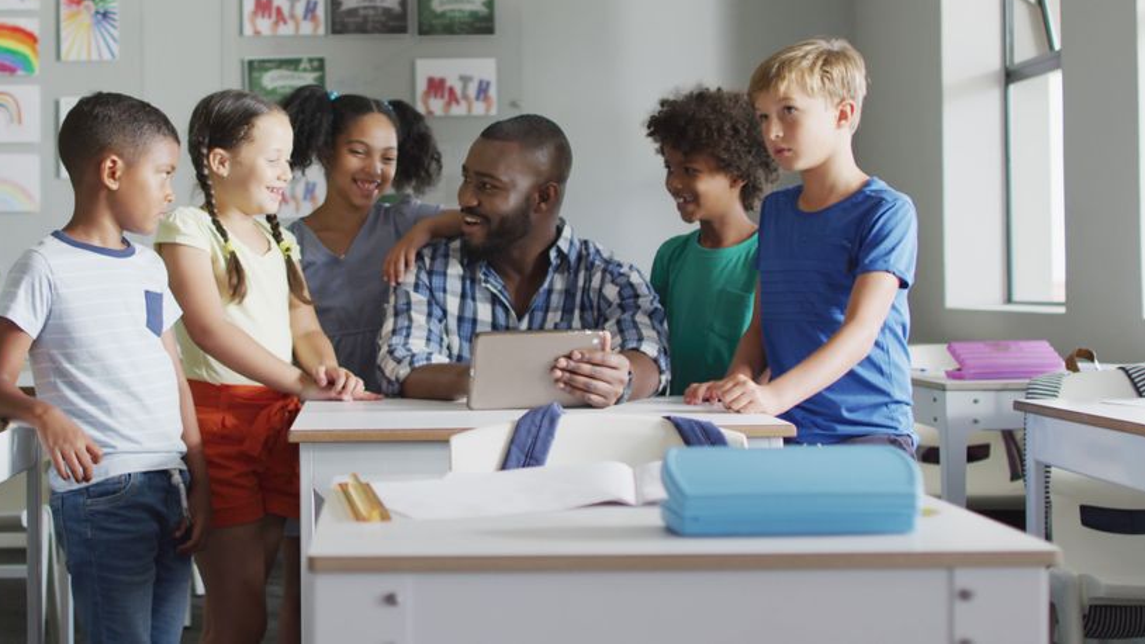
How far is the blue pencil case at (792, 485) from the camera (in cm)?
127.1
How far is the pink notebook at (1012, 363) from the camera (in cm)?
341.4
